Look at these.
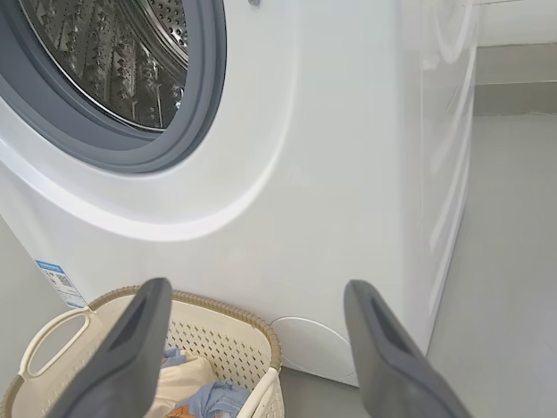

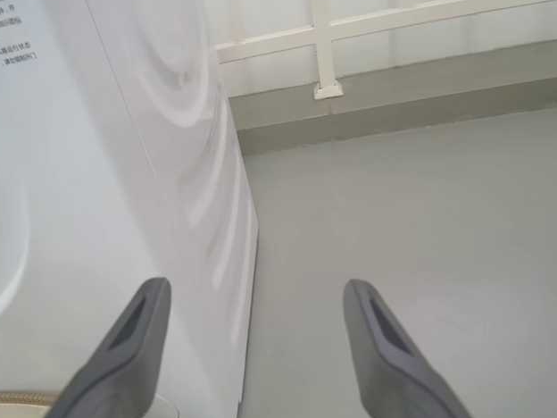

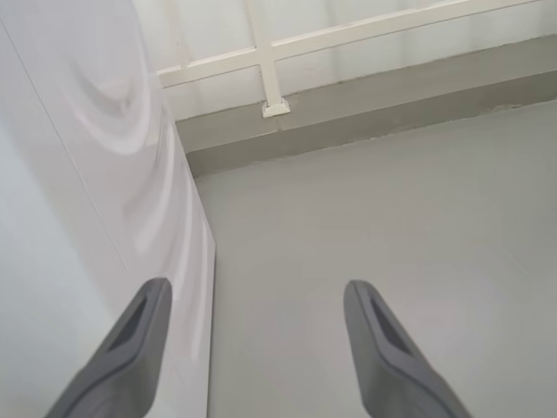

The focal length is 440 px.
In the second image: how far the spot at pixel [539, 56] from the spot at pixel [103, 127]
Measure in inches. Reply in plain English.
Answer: Roughly 47.1 inches.
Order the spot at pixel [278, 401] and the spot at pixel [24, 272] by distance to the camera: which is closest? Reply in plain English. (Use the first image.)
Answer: Should be the spot at pixel [278, 401].
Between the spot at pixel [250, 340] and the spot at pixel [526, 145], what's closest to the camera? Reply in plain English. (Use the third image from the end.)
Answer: The spot at pixel [250, 340] is nearer.
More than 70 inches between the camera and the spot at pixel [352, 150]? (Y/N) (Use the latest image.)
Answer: N
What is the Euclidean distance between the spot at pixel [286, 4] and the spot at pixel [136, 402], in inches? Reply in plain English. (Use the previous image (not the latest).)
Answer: Around 47.9 inches, point to point.
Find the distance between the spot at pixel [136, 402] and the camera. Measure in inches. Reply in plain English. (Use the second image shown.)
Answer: Looks like 3.1 inches.
